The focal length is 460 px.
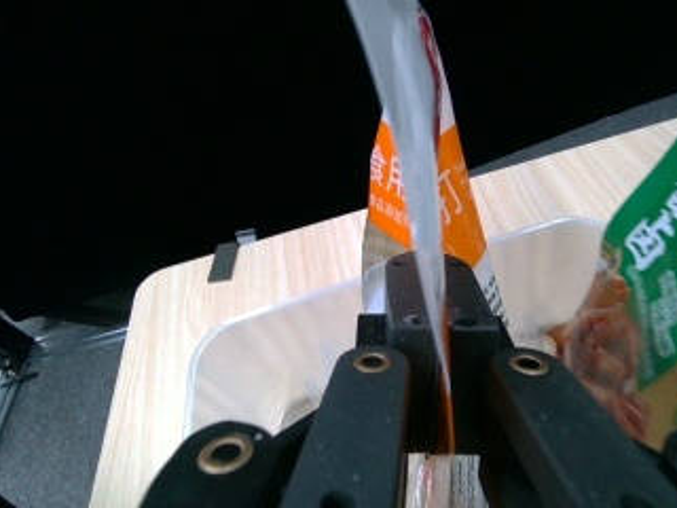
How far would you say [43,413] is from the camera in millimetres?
1188

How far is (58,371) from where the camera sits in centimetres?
127.1

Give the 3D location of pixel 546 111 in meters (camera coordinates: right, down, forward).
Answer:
(0.424, -0.290, 0.897)

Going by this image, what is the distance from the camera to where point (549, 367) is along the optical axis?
0.219 ft

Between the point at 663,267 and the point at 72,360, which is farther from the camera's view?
the point at 72,360

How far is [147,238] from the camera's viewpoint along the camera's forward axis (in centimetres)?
104.4

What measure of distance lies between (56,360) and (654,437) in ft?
4.774

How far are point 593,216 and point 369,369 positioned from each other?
0.350 metres

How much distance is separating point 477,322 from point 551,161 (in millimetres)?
384

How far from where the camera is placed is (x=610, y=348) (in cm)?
19.7

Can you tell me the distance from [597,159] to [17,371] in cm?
146.1

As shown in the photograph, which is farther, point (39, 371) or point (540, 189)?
point (39, 371)

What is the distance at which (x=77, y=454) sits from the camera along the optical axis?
1088 mm

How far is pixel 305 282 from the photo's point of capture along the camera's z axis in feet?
1.285

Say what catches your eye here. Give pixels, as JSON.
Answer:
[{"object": "thin bag", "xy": [411, 178]}]

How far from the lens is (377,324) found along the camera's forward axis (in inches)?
3.59

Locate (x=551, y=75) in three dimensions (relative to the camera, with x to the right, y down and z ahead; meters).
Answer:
(0.407, -0.343, 0.844)

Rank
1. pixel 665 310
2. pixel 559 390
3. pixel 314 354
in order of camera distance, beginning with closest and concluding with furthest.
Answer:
pixel 559 390 < pixel 665 310 < pixel 314 354
